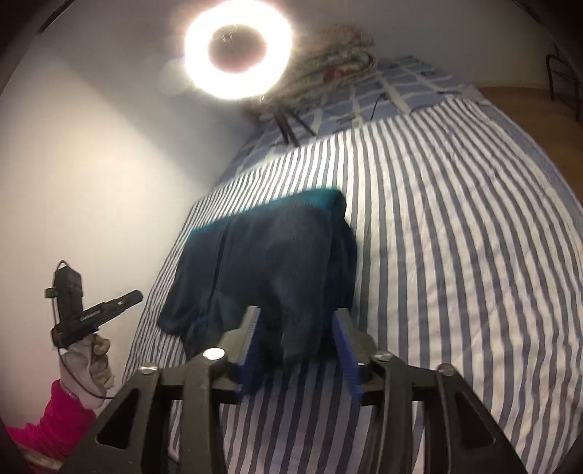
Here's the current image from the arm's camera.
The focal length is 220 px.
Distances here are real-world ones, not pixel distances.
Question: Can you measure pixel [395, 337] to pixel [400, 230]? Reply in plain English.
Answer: I'd say 13.1 centimeters.

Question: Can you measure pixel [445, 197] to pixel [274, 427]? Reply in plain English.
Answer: I'd say 35.0 centimeters.

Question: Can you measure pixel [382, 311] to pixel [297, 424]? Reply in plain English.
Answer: I'd say 15.0 centimeters.

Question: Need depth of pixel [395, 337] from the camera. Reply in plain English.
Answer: About 19.2 centimeters.

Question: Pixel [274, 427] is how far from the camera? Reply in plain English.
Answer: The depth is 19.8 centimeters.

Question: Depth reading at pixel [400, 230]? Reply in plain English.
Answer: About 25.7 centimeters.

